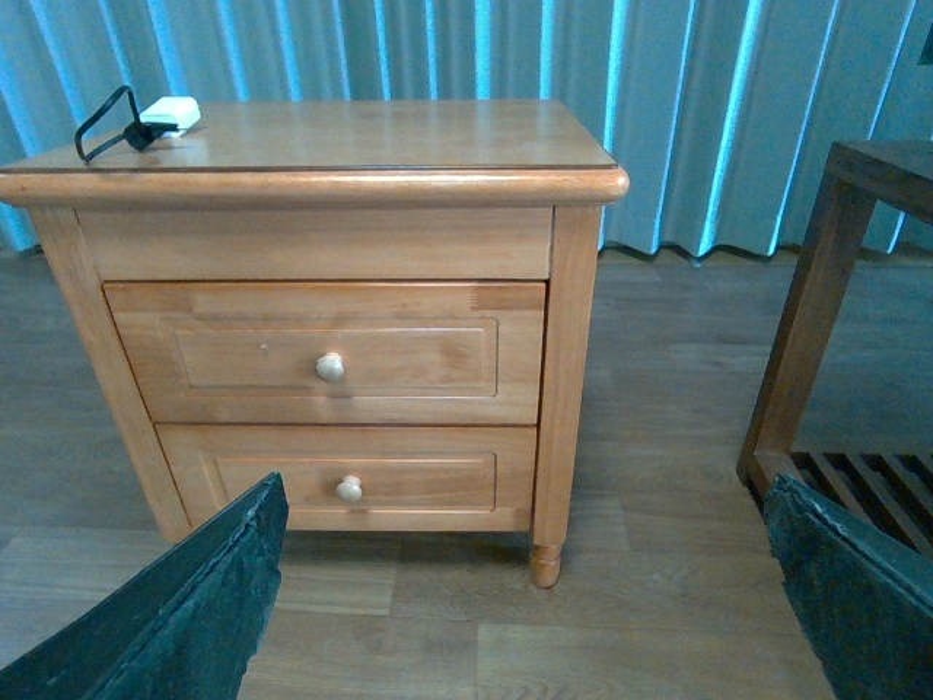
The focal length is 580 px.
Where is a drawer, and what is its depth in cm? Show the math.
Pixel: (222, 353)
Endpoints: (127, 353), (540, 353)
Size in the image = 540 - 127 = 413 px
Physical size: about 36.6 cm
Distance from the camera = focal length * physical size / size in the image = 580 * 36.6 / 413 = 51.4 cm
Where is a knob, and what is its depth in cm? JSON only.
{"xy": [347, 489], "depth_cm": 57.6}
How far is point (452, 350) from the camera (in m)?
0.51
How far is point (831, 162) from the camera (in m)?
0.61
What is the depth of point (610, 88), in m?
1.34
